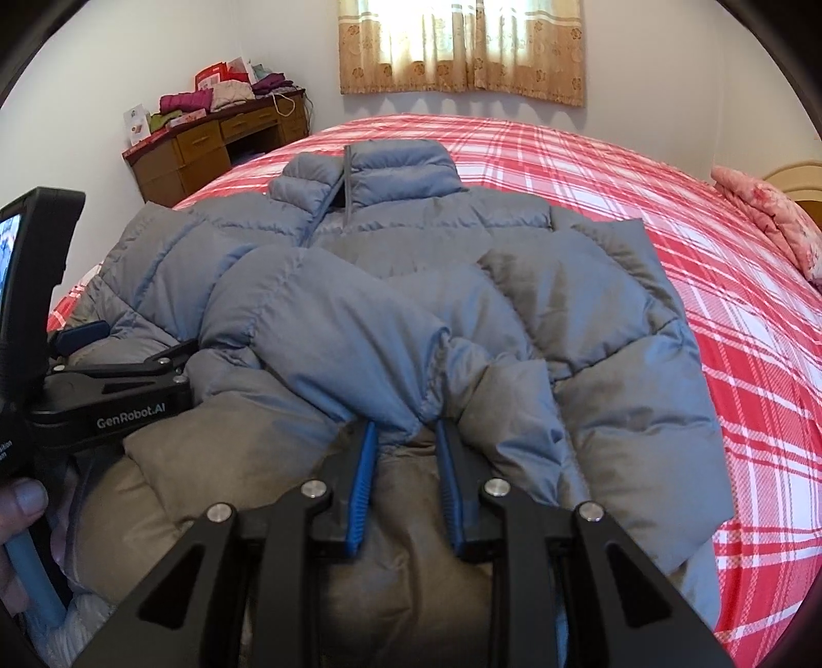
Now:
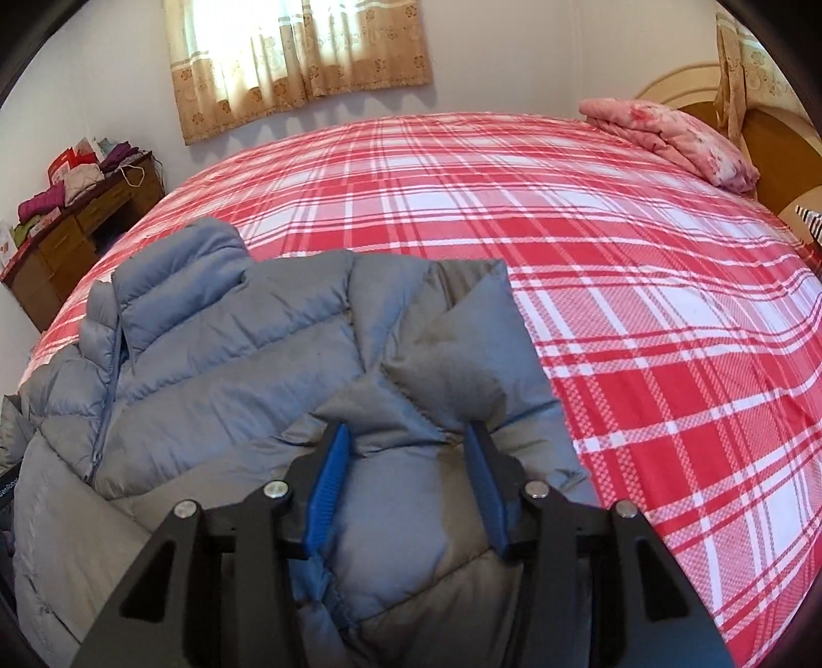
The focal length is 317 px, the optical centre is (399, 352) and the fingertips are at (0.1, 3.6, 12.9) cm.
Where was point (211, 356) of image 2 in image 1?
[447, 221]
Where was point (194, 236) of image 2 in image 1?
[427, 148]
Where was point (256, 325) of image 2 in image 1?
[487, 215]
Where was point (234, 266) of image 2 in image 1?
[454, 181]
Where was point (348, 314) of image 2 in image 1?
[553, 229]
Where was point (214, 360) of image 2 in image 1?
[449, 224]
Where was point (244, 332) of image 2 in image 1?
[478, 216]
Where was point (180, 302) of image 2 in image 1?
[410, 185]
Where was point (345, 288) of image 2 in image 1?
[549, 215]
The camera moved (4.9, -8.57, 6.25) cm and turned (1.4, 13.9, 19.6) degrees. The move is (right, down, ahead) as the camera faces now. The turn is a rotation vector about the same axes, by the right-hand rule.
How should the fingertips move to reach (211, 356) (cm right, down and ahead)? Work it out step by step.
In image 1: (447, 221)
Lens distortion: too large to triangulate
Depth by eye ≈ 13.9 cm
Right of the camera ≈ -9.4 cm
Down from the camera ≈ 0.2 cm
Offset = (right, down, depth) − fingertips = (-9.4, 0.2, 13.9) − (0.1, 3.6, 12.9) = (-9.5, -3.4, 1.0) cm
Would closing now pinch that exact spot? no
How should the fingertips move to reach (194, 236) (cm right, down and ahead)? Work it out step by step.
In image 1: (427, 148)
Lens distortion: too large to triangulate
Depth by eye ≈ 17.8 cm
Right of the camera ≈ -14.5 cm
Down from the camera ≈ -8.2 cm
Offset = (right, down, depth) − fingertips = (-14.5, -8.2, 17.8) − (0.1, 3.6, 12.9) = (-14.6, -11.8, 4.9) cm
Would closing now pinch that exact spot? no
